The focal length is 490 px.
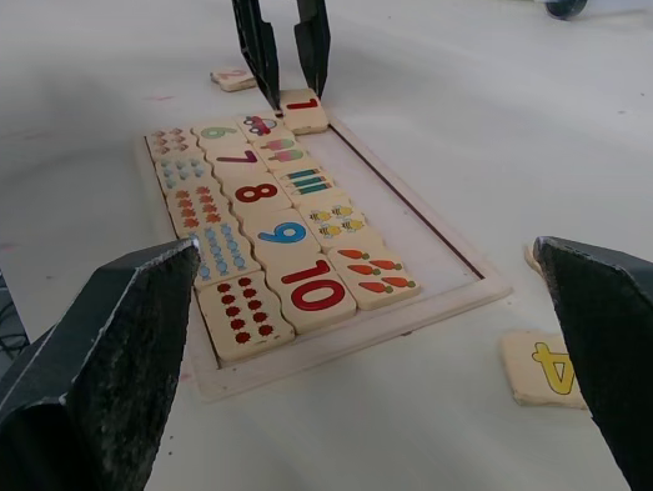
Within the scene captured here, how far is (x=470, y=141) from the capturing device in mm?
307

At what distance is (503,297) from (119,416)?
16.8cm

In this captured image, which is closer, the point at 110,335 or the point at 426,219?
the point at 110,335

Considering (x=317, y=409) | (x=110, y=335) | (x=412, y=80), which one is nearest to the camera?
(x=110, y=335)

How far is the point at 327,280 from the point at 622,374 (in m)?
0.133

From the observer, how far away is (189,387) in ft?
0.535

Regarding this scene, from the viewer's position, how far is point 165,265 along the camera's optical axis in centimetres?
8.6

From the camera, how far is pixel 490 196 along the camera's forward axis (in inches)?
10.21

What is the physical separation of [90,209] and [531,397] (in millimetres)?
212

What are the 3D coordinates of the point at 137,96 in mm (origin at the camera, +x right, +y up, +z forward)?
(-139, 109, 352)

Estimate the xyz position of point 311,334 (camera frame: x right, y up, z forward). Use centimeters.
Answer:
(-0.6, -3.2, 18.0)

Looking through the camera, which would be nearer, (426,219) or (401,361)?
(401,361)

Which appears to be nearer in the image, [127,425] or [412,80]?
[127,425]

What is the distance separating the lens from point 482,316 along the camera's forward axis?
193 millimetres

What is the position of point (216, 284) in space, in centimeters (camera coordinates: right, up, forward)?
(-4.4, -1.5, 19.7)

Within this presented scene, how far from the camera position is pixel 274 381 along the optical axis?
0.542 feet

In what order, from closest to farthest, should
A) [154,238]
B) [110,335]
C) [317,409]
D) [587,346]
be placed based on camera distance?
1. [110,335]
2. [587,346]
3. [317,409]
4. [154,238]

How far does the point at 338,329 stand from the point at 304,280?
0.027 m

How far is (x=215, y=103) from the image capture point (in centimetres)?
34.5

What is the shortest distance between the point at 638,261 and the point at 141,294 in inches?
3.15

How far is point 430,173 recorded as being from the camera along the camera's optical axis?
27.7 centimetres

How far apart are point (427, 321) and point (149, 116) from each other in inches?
9.44

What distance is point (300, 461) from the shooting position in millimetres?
146
